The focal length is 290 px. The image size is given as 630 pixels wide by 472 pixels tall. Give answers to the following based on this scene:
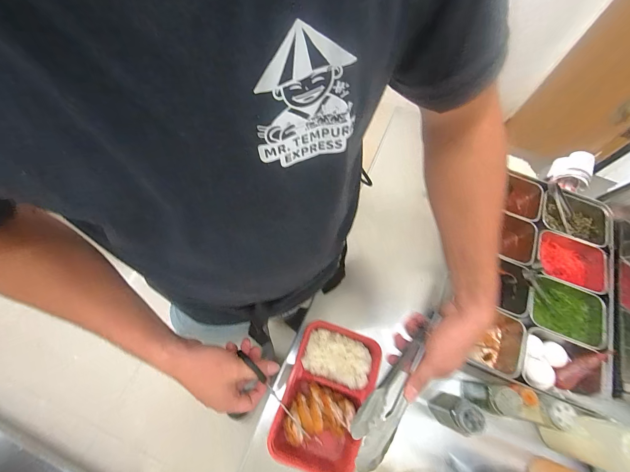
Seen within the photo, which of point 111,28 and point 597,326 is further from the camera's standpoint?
point 597,326

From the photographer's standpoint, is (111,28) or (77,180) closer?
(111,28)

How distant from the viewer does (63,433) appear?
1031 millimetres

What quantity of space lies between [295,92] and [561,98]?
1.411m

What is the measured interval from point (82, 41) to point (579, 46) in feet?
5.965

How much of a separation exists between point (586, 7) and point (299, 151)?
1.859 metres

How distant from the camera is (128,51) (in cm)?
13.7

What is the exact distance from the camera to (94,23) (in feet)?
0.412

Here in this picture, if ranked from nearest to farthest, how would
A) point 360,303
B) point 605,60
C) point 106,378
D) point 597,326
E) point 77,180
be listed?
point 77,180 → point 597,326 → point 360,303 → point 605,60 → point 106,378

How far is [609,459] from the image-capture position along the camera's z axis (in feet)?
1.273

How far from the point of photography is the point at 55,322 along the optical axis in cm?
137.4

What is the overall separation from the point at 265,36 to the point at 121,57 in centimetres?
7.0

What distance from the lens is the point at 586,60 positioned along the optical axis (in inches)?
44.96

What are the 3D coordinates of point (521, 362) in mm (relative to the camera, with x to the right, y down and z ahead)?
(342, 210, 474)

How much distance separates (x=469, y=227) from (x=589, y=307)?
41.2 cm

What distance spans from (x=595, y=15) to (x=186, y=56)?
1.898m

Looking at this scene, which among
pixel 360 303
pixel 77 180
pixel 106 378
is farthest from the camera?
pixel 106 378

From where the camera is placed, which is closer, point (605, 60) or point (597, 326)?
point (597, 326)

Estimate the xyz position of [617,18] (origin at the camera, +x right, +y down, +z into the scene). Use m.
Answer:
(1.188, -0.855, 1.126)

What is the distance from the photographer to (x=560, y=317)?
542 millimetres

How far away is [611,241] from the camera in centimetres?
56.9

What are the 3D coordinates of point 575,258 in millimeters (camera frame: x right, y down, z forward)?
(528, 45, 581)

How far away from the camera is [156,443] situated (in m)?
1.109
